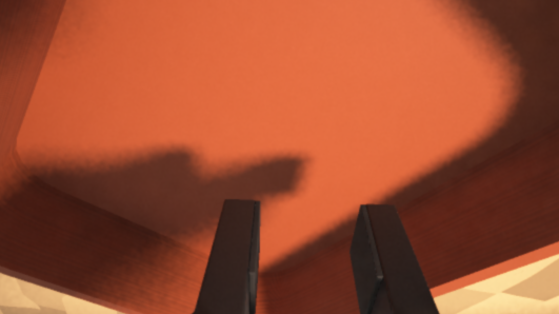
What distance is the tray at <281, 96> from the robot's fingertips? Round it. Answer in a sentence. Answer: Measured at the fingertips, my distance to the tray is 5 centimeters.
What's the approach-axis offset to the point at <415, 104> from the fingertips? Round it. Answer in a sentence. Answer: The remaining forward travel before the fingers are even with the point at <415, 104> is 3 centimeters.
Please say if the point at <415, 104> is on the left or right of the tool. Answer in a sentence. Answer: Relative to the end effector, the point at <415, 104> falls on the right.
